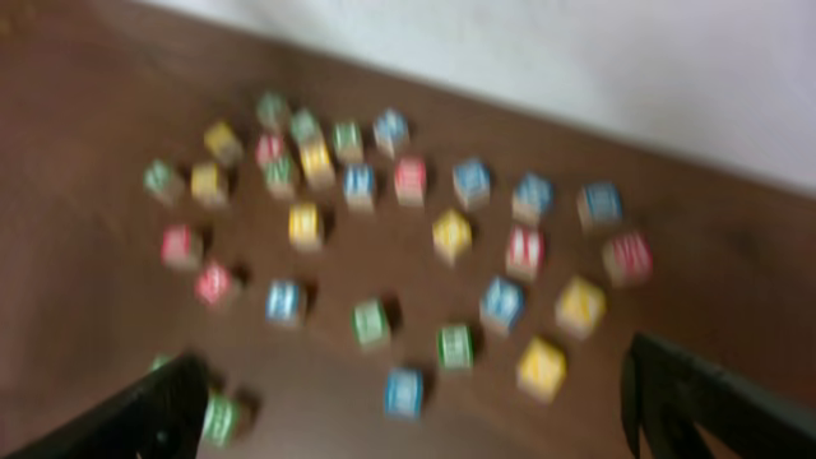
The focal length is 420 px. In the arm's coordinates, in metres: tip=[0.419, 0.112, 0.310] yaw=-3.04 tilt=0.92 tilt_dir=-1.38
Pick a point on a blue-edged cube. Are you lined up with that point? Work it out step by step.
Blue-edged cube: at (403, 386)
Spot straight below the gripper: (443, 429)
Error right in the picture ≈ -0.033 m
Error up in the picture ≈ 0.033 m
Picture right, in the arm's axes = (cos(yaw), sin(yaw)) = (cos(-3.04), sin(-3.04)) = (-0.995, -0.101)
Picture up, in the arm's axes = (-sin(yaw), cos(yaw)) = (0.101, -0.995)
Move = error right * picture right + error up * picture up = -0.033 * (-0.995, -0.101) + 0.033 * (0.101, -0.995) = (0.036, -0.030) m
Goal = tip + move = (0.419, 0.112) + (0.036, -0.030) = (0.455, 0.082) m
Length of the move = sqrt(0.036^2 + (-0.030)^2) = 0.047 m
Lined up (within 0.02 m)? 0.047 >= 0.02, so no
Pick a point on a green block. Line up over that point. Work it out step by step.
Green block: at (454, 343)
Spot straight below the gripper: (443, 429)
Error right in the picture ≈ 0.013 m
Error up in the picture ≈ 0.071 m
Picture right, in the arm's axes = (cos(yaw), sin(yaw)) = (cos(-3.04), sin(-3.04)) = (-0.995, -0.101)
Picture up, in the arm's axes = (-sin(yaw), cos(yaw)) = (0.101, -0.995)
Move = error right * picture right + error up * picture up = 0.013 * (-0.995, -0.101) + 0.071 * (0.101, -0.995) = (-0.006, -0.072) m
Goal = tip + move = (0.419, 0.112) + (-0.006, -0.072) = (0.413, 0.040) m
Length of the move = sqrt((-0.006)^2 + (-0.072)^2) = 0.072 m
Lined up before the move (within 0.02 m)? 0.072 >= 0.02, so no
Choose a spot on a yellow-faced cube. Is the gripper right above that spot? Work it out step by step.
Yellow-faced cube: at (542, 365)
Spot straight below the gripper: (443, 429)
Error right in the picture ≈ 0.090 m
Error up in the picture ≈ 0.050 m
Picture right, in the arm's axes = (cos(yaw), sin(yaw)) = (cos(-3.04), sin(-3.04)) = (-0.995, -0.101)
Picture up, in the arm's axes = (-sin(yaw), cos(yaw)) = (0.101, -0.995)
Move = error right * picture right + error up * picture up = 0.090 * (-0.995, -0.101) + 0.050 * (0.101, -0.995) = (-0.084, -0.059) m
Goal = tip + move = (0.419, 0.112) + (-0.084, -0.059) = (0.335, 0.053) m
Length of the move = sqrt((-0.084)^2 + (-0.059)^2) = 0.103 m
Lined up (within 0.02 m)? 0.103 >= 0.02, so no
